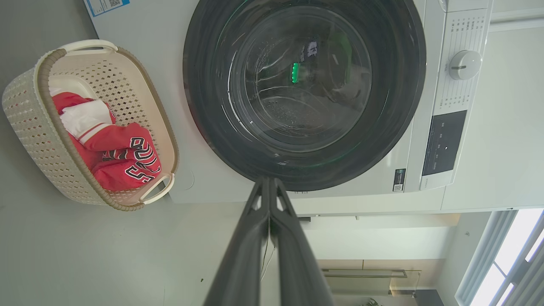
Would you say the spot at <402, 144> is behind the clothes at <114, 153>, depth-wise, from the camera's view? yes
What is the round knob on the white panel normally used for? It is normally turned to choose a setting or program.
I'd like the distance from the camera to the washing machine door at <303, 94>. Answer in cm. Roughly 44.5 centimeters from the viewpoint.
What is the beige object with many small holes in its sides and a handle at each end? It is a plastic laundry basket.
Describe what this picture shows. A sideways view shows a gripper in front of a white front-loading washing machine, with a beige basket of red and white clothes beside it and a bright window in the background.
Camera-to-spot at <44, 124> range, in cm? Roughly 23.3 centimeters from the viewpoint.
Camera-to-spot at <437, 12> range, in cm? It's roughly 36.8 centimeters from the lens.
